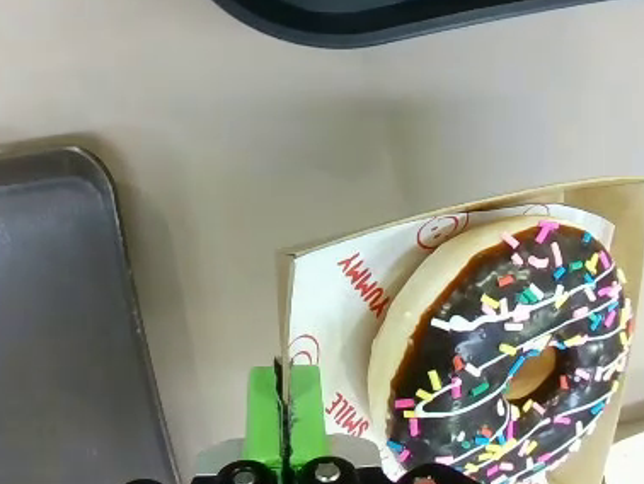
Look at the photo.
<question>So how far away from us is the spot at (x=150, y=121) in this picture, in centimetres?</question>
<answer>33.3</answer>
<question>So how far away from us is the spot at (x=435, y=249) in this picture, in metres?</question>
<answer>0.164</answer>
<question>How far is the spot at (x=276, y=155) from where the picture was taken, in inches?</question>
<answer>13.2</answer>
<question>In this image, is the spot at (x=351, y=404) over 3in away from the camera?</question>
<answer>Yes.</answer>
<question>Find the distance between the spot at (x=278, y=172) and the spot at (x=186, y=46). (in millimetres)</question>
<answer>87</answer>
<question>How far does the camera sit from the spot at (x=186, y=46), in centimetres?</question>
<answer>32.2</answer>
